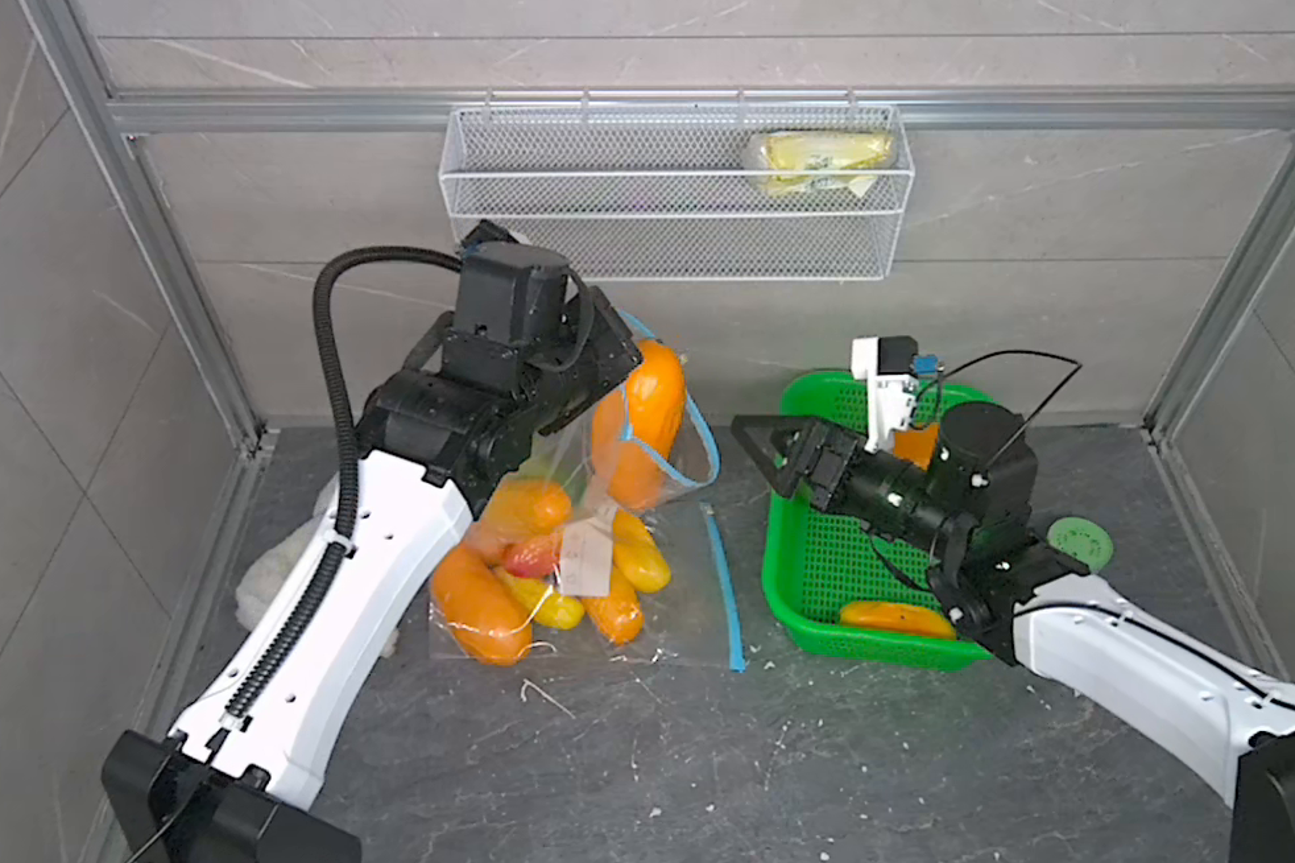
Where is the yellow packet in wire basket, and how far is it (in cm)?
(778, 149), 87.3 cm
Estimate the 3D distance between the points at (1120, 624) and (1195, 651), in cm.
4.4
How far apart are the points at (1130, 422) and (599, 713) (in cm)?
81.1
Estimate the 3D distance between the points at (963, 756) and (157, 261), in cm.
99.3
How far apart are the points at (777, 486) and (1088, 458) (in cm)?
66.6
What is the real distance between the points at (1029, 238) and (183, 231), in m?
0.932
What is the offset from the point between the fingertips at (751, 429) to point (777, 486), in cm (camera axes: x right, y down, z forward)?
1.2, 4.9, -7.7
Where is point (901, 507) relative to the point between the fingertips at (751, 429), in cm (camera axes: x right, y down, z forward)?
10.4, 6.5, -8.5
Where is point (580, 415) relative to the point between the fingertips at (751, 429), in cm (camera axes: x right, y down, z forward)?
-13.4, -0.3, -10.2
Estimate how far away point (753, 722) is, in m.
0.969
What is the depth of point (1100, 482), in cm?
117.8
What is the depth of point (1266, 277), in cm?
107.0
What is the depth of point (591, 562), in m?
0.980
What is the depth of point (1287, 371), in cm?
105.8
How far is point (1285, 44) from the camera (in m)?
0.903
